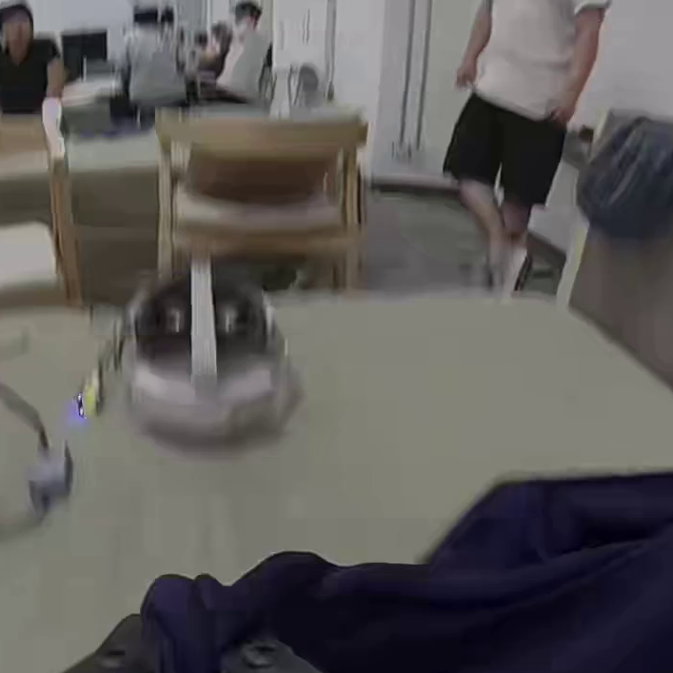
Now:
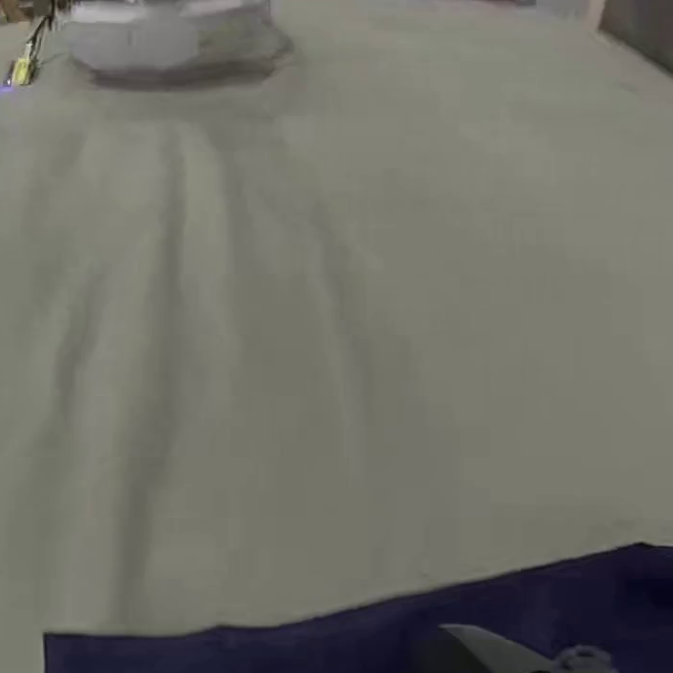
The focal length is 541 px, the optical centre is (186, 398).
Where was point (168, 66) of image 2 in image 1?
[206, 426]
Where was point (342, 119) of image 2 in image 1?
[326, 492]
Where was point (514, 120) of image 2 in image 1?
[460, 473]
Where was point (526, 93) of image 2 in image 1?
[479, 434]
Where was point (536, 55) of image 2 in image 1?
[501, 372]
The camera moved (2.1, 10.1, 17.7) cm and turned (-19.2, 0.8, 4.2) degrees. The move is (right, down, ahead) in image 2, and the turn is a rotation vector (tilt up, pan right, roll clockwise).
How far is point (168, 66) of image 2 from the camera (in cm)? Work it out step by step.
Same point in image 1: (206, 426)
Lens distortion: too large to triangulate
Depth by eye ≈ 36.9 cm
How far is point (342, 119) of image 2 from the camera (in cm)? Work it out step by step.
Same point in image 1: (326, 492)
Lens distortion: too large to triangulate
Depth by eye ≈ 33.0 cm
